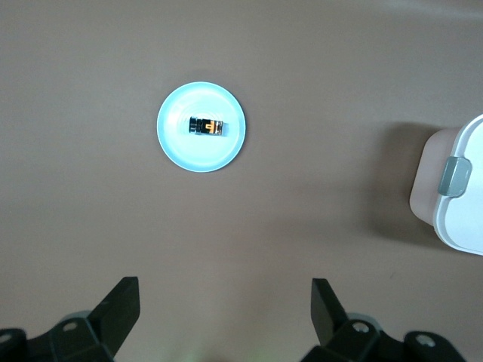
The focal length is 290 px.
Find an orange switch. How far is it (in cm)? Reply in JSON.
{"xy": [206, 126], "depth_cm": 58.9}
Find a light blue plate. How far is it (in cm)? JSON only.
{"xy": [177, 148], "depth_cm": 62.6}
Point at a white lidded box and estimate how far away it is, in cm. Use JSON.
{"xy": [462, 216], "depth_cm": 48.4}
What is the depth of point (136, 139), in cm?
63.3
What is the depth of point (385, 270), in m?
0.661
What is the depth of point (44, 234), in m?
0.668
